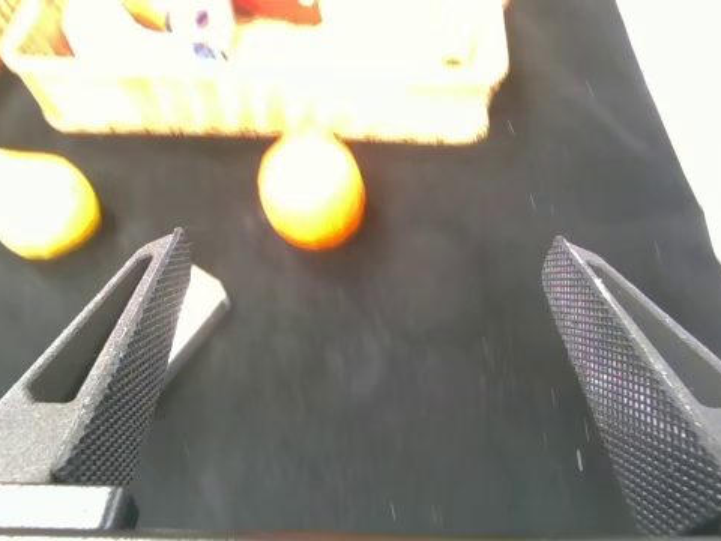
Out of the card box at x=202, y=307 and the spot at pixel x=170, y=167, closest to the camera is the card box at x=202, y=307.
Measured point to point, the spot at pixel x=627, y=108 and the card box at x=202, y=307 are 388 millimetres apart.
Looking through the camera, the spot at pixel x=627, y=108 is about 432 millimetres away.
The estimated depth of the spot at pixel x=649, y=63 from the camera is 459 millimetres.
From where the picture was taken, the spot at pixel x=54, y=155 is about 405 millimetres away.
A straight line from the spot at pixel x=54, y=155 to the spot at pixel x=649, y=63 would be 537 millimetres long.
The Euclidean distance from the spot at pixel x=494, y=307 to the spot at pixel x=170, y=167 measures 281 millimetres.
The distance from the camera to the spot at pixel x=397, y=280 is 351 millimetres.
